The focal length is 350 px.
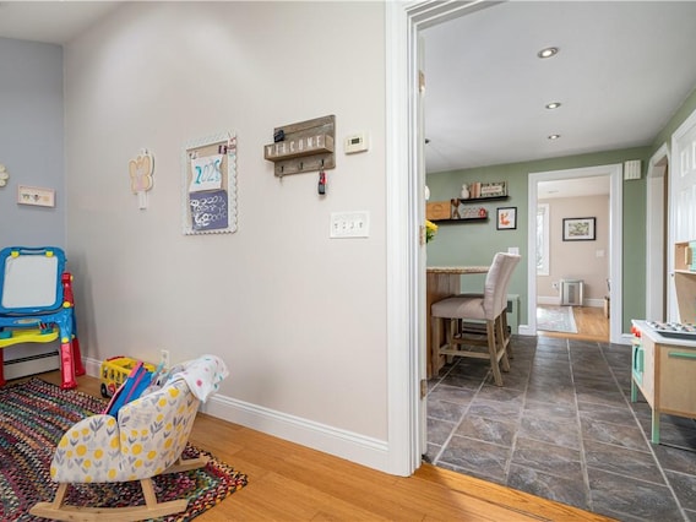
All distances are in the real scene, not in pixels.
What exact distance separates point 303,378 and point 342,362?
26 centimetres

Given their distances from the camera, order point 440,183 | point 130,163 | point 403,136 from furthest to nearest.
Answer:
point 440,183 → point 130,163 → point 403,136

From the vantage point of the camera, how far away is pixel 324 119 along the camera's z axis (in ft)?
5.69

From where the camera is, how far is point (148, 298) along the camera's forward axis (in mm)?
2546

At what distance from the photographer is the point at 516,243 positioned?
491 centimetres

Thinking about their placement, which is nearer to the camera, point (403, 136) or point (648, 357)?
point (403, 136)

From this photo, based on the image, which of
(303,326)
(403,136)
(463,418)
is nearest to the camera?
(403,136)

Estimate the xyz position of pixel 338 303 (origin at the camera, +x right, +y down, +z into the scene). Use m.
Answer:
(-0.04, 0.21, 1.73)

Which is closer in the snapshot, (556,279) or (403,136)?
(403,136)

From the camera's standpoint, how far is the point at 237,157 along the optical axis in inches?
81.3

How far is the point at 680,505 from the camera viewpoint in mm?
1385

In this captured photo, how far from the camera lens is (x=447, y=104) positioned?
3.16m

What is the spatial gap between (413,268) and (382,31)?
42.0 inches

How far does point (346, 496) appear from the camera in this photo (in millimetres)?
1421

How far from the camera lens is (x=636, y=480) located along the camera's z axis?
5.06ft

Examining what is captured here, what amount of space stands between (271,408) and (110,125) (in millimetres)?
2526

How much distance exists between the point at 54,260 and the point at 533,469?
358 centimetres

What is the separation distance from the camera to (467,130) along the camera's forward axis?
377 cm

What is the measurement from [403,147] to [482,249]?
4.08m

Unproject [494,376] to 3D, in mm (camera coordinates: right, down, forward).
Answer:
(1170, 925, 2802)

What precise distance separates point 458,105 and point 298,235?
2.23 m

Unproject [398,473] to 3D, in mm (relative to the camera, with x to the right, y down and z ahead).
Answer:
(225, 938, 1553)

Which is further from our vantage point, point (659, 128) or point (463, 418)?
point (659, 128)
